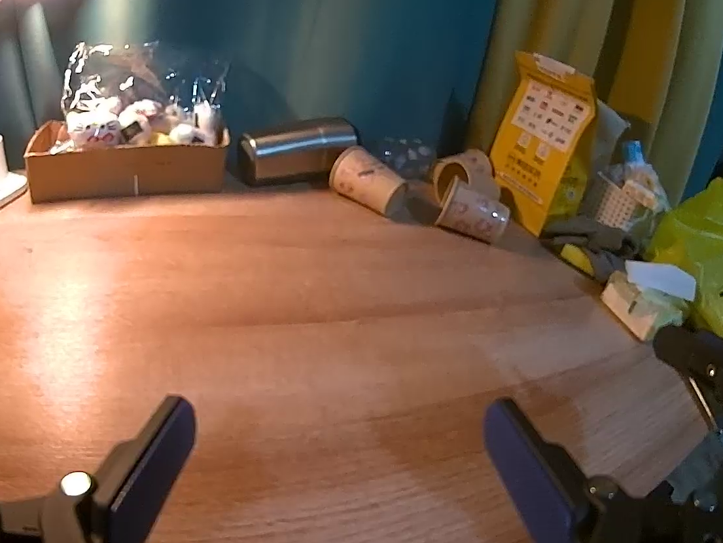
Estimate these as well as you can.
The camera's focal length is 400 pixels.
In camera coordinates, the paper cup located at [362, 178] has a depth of 48 cm.
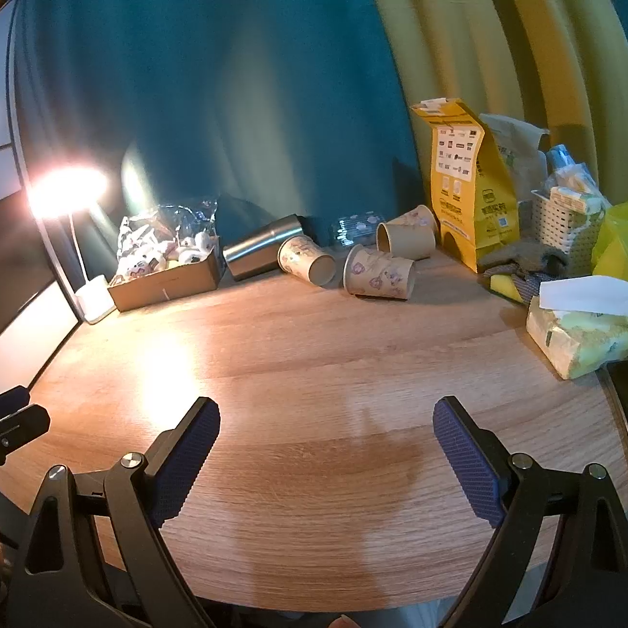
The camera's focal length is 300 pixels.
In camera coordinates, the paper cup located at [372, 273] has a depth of 38 cm.
